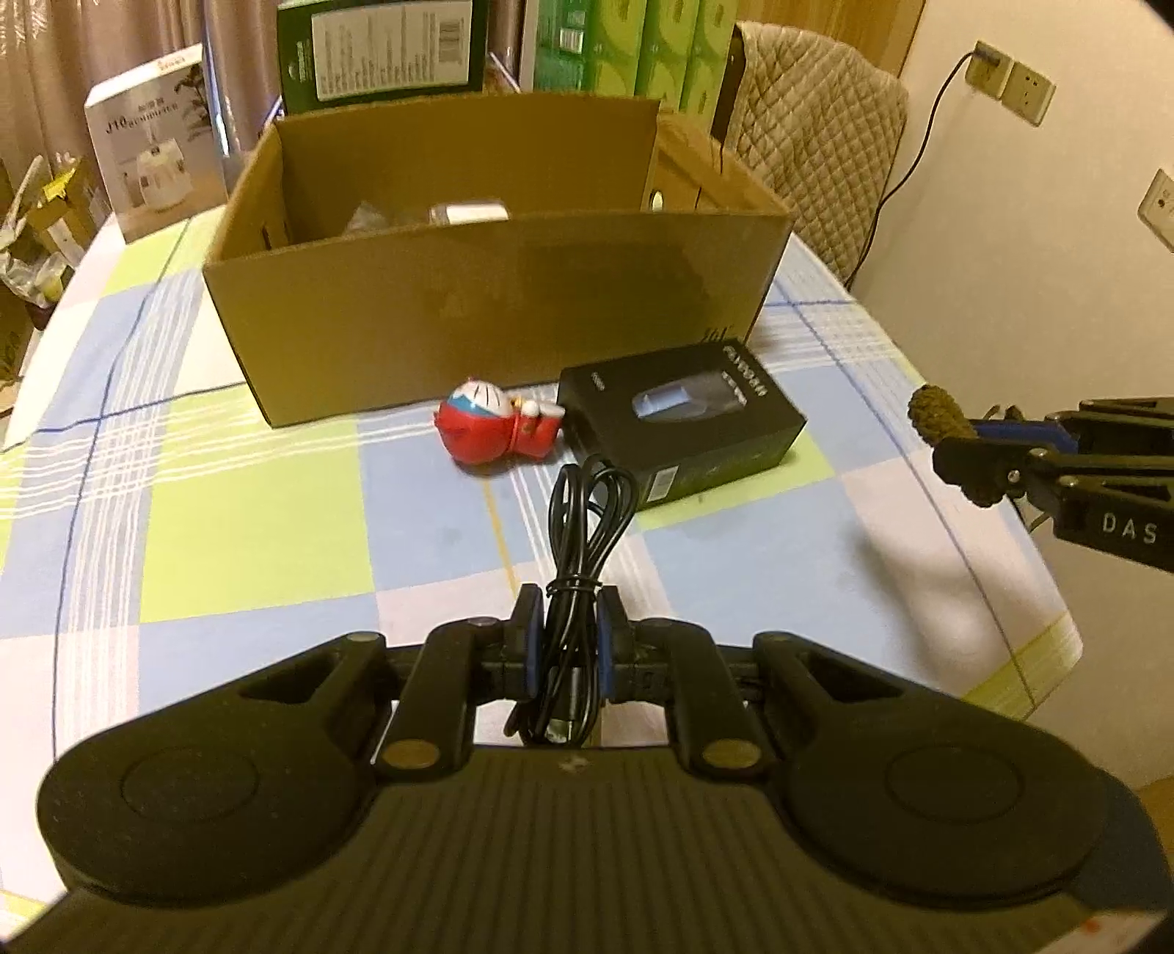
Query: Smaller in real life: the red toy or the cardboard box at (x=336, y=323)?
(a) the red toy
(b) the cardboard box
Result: (a) the red toy
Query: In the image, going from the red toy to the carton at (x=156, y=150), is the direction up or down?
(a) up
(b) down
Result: (a) up
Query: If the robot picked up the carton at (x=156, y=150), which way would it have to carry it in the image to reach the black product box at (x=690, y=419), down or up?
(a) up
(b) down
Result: (b) down
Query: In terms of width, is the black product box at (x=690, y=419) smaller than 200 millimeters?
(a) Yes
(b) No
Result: (a) Yes
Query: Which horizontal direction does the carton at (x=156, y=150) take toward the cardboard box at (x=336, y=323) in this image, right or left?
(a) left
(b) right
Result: (b) right
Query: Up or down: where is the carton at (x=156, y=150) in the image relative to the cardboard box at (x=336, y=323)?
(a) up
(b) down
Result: (a) up
